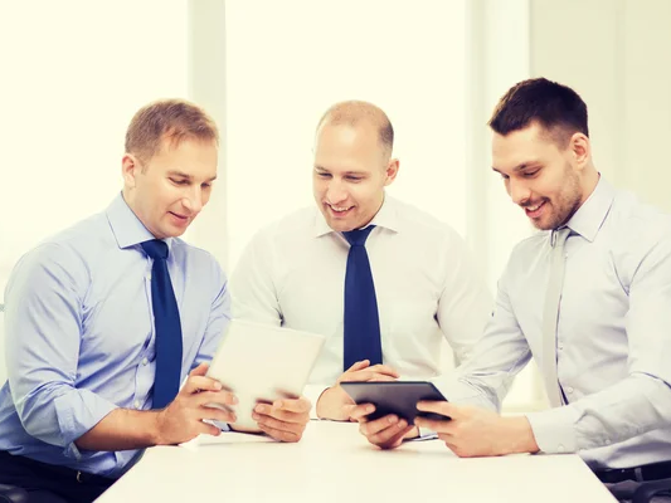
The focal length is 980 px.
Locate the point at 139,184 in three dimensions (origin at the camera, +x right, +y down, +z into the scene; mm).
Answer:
(-554, -190, 2757)

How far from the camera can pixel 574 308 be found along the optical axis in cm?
256

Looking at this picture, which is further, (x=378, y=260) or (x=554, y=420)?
(x=378, y=260)

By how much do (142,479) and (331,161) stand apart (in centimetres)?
156

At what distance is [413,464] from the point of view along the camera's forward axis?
2058 millimetres

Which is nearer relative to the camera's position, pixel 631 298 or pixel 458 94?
pixel 631 298

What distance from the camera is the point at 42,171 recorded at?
473 centimetres

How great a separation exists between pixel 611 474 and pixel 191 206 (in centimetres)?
132

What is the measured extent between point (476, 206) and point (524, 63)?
77 cm

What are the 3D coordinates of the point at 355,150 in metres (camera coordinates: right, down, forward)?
(0.07, -0.33, 3.22)

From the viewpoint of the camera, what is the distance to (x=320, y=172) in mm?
3246

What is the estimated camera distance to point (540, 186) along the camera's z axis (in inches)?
102

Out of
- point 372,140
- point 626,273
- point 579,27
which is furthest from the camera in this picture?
point 579,27

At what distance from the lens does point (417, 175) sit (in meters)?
4.99

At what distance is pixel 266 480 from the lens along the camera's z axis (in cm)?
189

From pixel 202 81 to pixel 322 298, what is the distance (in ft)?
6.21

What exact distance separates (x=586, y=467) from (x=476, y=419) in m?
0.25

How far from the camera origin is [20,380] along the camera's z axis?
8.05 ft

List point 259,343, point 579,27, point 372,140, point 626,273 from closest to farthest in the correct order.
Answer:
point 259,343
point 626,273
point 372,140
point 579,27

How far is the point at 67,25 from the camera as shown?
479 cm

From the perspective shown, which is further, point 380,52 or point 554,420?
point 380,52

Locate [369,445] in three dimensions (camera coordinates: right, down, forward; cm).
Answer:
(8, 46, 230)

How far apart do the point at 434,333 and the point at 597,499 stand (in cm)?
176
